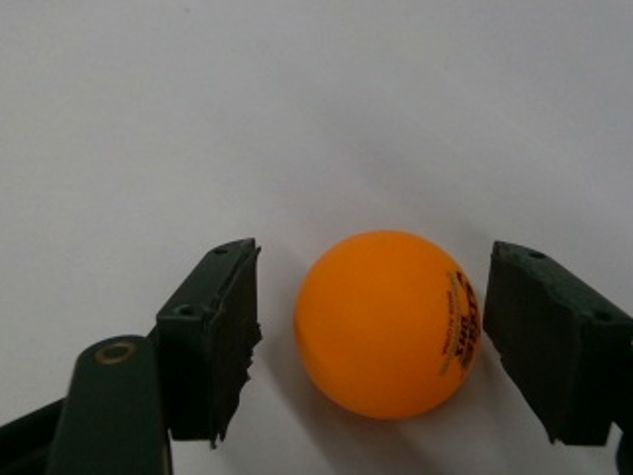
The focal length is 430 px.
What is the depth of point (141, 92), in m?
0.151
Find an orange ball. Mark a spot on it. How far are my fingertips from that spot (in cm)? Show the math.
Where the fingertips would meet: at (363, 262), depth ≈ 11.2 cm
Orange ball: at (386, 323), depth ≈ 8.2 cm
Forward = object depth - fingertip depth = 8.2 - 11.2 = -3.0 cm
Right of the fingertips ≈ 0.2 cm
Down from the fingertips ≈ 1.0 cm
Distance = sqrt(forward^2 + right^2 + down^2) = sqrt((-3.0)^2 + 0.2^2 + 1.0^2) = 3.2 cm
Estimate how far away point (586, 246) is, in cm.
12.4
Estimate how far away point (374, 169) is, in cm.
13.6
